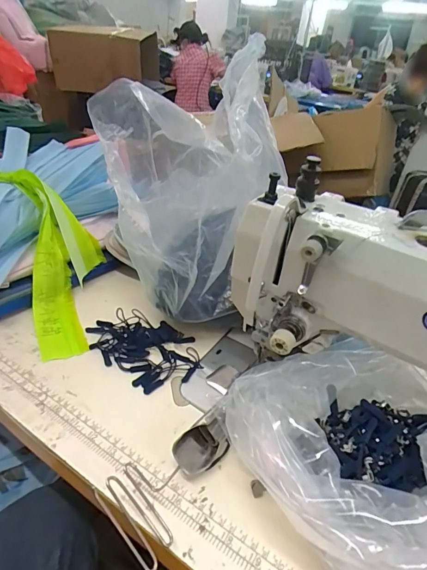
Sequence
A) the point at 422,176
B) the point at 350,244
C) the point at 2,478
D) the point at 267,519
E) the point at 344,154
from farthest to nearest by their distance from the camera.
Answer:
the point at 422,176 > the point at 344,154 > the point at 2,478 > the point at 267,519 > the point at 350,244

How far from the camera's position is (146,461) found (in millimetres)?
338

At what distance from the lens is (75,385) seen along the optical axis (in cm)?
39.9

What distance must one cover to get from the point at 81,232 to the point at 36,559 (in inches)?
16.23

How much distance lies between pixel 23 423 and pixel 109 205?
363mm

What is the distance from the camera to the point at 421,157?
1.441 meters

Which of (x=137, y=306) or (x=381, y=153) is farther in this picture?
(x=381, y=153)

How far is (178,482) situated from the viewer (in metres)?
0.324

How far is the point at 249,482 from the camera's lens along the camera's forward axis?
33.0 cm

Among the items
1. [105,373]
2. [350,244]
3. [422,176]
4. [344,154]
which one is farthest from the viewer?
[422,176]

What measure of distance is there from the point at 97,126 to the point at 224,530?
1.257ft

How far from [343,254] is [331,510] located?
0.176 meters

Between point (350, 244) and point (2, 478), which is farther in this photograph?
point (2, 478)

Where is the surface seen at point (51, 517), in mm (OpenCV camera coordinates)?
(-209, 300, 461)

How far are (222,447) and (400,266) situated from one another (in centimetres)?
23.0

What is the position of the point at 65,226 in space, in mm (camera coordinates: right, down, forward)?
(-204, -81, 495)

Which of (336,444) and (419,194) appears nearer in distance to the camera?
(336,444)

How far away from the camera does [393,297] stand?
0.908 feet

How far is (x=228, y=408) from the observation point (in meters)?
0.322

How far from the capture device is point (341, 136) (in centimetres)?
126.3

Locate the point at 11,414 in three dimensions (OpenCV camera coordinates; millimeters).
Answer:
(-204, 131, 362)

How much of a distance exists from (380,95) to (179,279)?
2.238m

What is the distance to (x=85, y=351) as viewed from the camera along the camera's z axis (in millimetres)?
439
